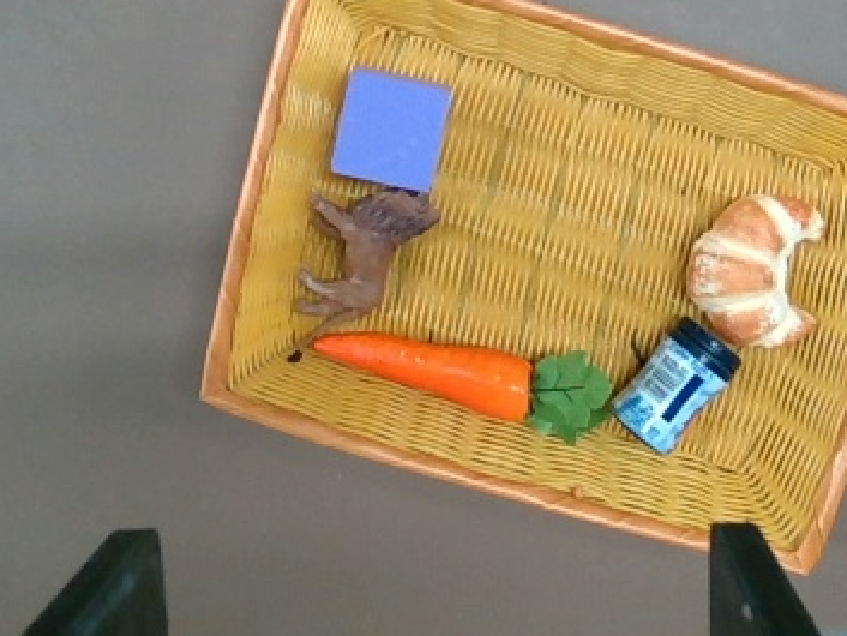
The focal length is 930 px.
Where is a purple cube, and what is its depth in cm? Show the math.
Pixel: (392, 123)
Edge pixels: (379, 184), (402, 78)
Span in the image = √((402 - 379)² + (184 - 78)²) = 108 px
True span ≈ 6.1 cm
Distance = focal length × true span / span in the image = 930 × 6.1 / 108 = 52.5 cm
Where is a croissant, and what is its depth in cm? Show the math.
Pixel: (740, 262)
Edge pixels: (745, 344), (761, 194)
Span in the image = √((761 - 745)² + (344 - 194)²) = 151 px
True span ≈ 9.2 cm
Distance = focal length × true span / span in the image = 930 × 9.2 / 151 = 56.7 cm
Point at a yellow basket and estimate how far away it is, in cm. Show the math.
Pixel: (601, 142)
Edge pixels: (496, 493), (629, 32)
Span in the image = √((629 - 496)² + (493 - 32)²) = 480 px
True span ≈ 28.1 cm
Distance = focal length × true span / span in the image = 930 × 28.1 / 480 = 54.4 cm
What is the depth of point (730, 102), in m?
0.557
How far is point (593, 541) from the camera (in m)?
0.614
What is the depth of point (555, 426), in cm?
57.8
